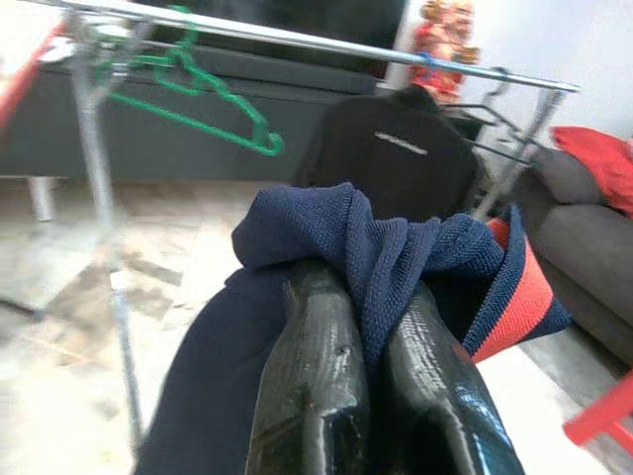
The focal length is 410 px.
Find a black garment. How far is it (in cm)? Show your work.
Pixel: (392, 143)
Endpoints: (323, 121), (475, 183)
Span in pixels = sqrt((475 - 323)^2 + (183 - 121)^2) = 164 px
True span ≈ 36.1 cm
Distance = focal length * true span / span in pixels = 410 * 36.1 / 164 = 90.2 cm
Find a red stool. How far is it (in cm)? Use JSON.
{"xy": [603, 416], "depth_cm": 98.0}
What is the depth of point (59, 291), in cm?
113.8
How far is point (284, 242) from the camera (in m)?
0.098
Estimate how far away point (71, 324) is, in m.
1.053
